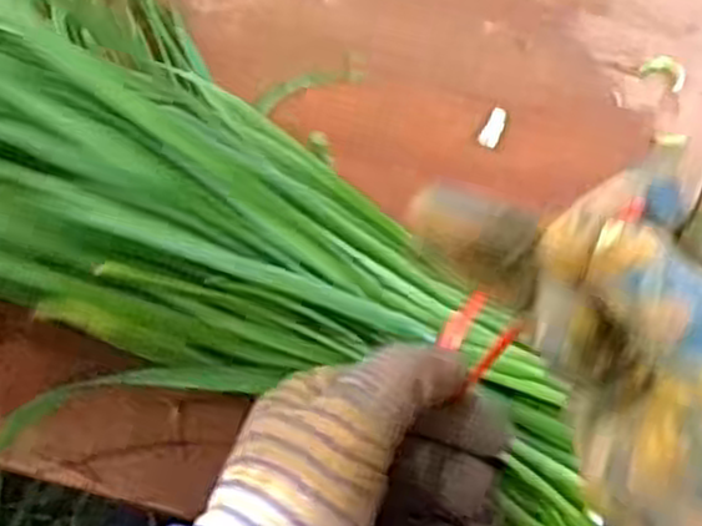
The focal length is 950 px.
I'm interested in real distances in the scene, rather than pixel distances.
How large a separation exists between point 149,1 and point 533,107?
0.714 ft

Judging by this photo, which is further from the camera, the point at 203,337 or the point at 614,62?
the point at 614,62

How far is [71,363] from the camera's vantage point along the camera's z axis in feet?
1.463

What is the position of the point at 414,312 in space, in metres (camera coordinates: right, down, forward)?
(0.023, 0.019, 0.364)

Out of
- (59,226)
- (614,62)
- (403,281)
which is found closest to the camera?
(59,226)

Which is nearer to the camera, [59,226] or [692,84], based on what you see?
[59,226]

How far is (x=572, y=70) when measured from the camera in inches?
21.38

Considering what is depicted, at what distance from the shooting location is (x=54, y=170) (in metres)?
0.342

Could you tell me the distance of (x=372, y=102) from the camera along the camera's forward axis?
521 mm

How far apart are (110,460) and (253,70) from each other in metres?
0.223

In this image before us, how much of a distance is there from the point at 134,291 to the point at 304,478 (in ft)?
0.349

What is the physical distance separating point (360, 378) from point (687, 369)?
0.356 feet

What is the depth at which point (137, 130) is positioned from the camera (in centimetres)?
36.4

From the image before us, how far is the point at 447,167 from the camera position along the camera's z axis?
1.665ft

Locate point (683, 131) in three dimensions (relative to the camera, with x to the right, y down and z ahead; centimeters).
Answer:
(17.7, -7.0, 53.6)

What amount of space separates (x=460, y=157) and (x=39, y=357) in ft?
0.784

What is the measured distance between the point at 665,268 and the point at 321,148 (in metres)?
0.192

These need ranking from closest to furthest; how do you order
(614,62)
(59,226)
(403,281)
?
(59,226)
(403,281)
(614,62)

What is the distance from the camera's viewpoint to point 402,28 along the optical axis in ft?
1.786

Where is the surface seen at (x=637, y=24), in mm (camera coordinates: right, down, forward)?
(158, -133, 558)

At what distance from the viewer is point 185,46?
516 millimetres

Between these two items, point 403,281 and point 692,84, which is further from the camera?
point 692,84

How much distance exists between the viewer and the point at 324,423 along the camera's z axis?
29.5 cm
